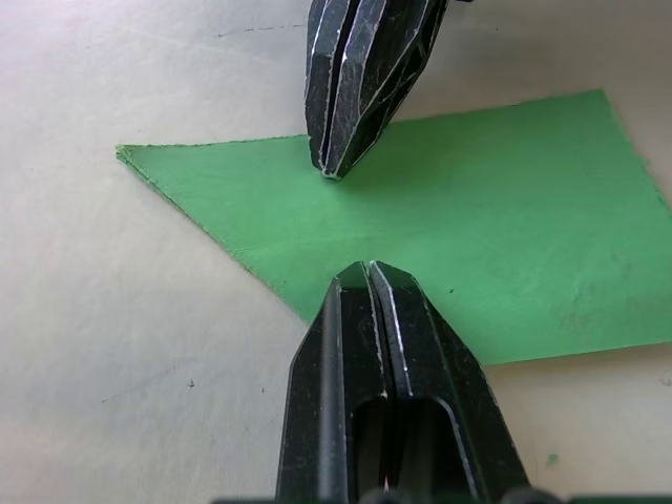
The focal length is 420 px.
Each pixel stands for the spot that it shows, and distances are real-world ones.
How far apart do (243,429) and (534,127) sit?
113mm

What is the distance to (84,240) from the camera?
118 mm

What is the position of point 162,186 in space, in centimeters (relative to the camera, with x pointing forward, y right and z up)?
(12.1, -5.1, 1.9)

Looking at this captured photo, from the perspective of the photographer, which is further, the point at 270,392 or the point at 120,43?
the point at 120,43

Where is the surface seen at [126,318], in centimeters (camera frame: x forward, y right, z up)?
(10.7, -5.5, -1.8)

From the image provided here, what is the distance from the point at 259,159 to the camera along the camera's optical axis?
0.121 m

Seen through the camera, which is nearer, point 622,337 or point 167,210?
point 622,337

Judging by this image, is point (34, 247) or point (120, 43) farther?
point (120, 43)

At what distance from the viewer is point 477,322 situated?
97 mm

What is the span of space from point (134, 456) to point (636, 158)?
0.149 m

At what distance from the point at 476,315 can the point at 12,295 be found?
124 millimetres

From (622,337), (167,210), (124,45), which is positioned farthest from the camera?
(124,45)

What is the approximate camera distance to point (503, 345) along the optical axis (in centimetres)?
9.4

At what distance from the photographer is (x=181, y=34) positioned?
0.155 m

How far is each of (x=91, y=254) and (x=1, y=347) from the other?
32 millimetres

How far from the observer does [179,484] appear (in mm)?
90

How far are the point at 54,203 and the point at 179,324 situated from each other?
0.200 feet

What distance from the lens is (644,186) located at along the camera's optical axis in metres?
0.108

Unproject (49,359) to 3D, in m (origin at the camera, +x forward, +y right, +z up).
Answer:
(0.105, -0.073, -0.028)

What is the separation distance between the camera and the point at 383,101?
0.104 meters

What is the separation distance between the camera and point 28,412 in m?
0.100

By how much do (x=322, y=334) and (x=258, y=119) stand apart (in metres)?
0.084

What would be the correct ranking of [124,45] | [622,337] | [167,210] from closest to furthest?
[622,337], [167,210], [124,45]
